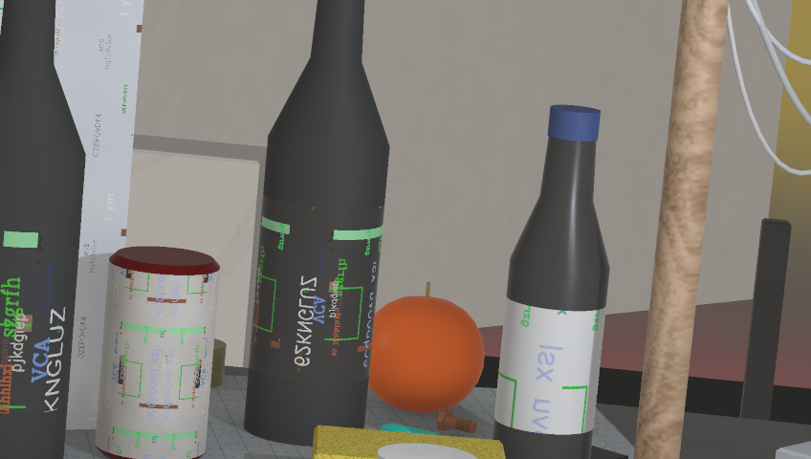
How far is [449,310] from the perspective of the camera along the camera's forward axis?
200.0cm

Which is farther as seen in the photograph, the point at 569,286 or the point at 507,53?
the point at 507,53

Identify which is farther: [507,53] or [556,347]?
[507,53]

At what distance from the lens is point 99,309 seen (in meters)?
1.880

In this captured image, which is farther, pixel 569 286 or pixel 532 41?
pixel 532 41

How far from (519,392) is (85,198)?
28.9cm

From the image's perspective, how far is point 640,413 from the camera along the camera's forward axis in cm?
177.5

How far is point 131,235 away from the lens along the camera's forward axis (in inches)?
164.23

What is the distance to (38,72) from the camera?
1.739 meters

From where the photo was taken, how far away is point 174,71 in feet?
19.671

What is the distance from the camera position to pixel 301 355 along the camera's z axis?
1.893m

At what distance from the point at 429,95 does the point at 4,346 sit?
4.763 metres

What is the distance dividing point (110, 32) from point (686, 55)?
13.99 inches

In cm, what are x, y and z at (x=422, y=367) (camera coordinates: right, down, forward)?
(1.1, 8.9, 198.0)

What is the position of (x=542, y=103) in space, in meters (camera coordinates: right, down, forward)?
(0.300, -0.275, 6.726)

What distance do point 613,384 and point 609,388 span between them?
41 millimetres

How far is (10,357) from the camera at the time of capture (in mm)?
1744
